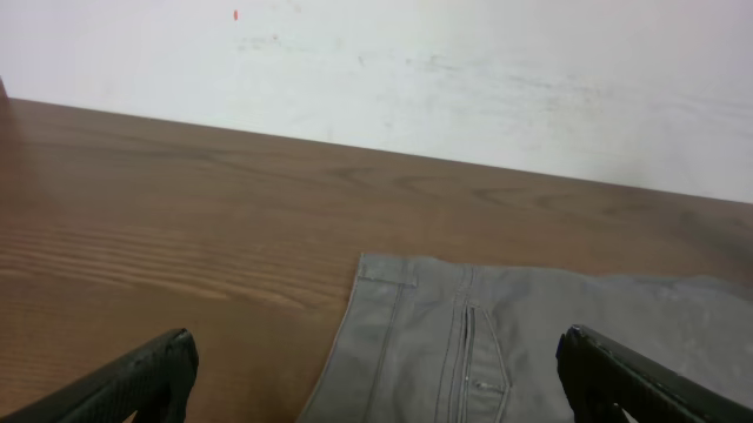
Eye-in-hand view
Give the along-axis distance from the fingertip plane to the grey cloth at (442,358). about 146 mm
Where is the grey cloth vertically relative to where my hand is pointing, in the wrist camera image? 161 mm down
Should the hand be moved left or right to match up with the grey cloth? right
